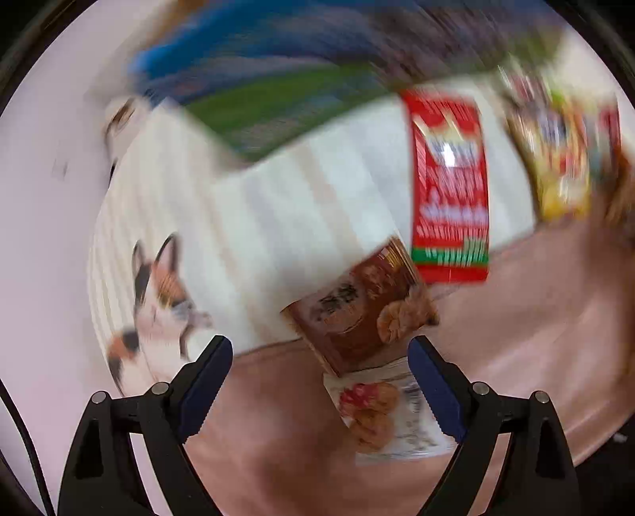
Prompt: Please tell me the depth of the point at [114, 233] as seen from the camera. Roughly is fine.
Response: 23 cm

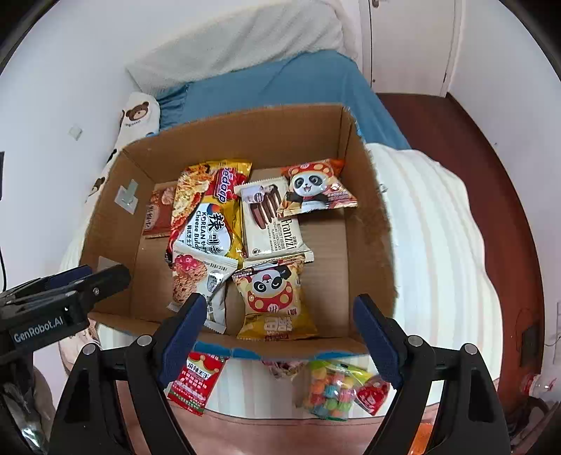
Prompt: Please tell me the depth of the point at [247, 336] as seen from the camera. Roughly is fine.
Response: 22 cm

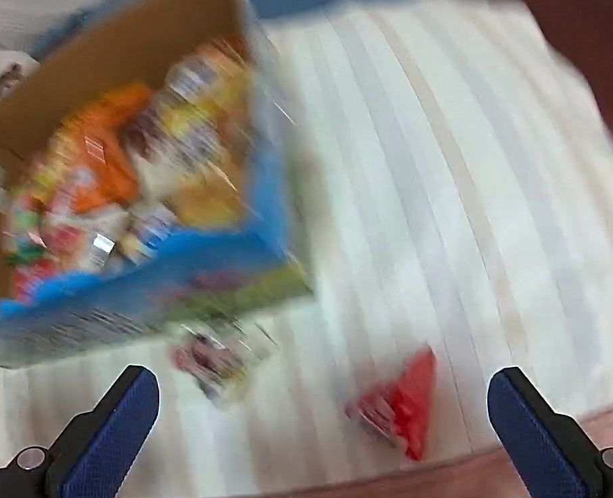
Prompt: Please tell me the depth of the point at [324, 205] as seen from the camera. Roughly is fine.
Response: 30 cm

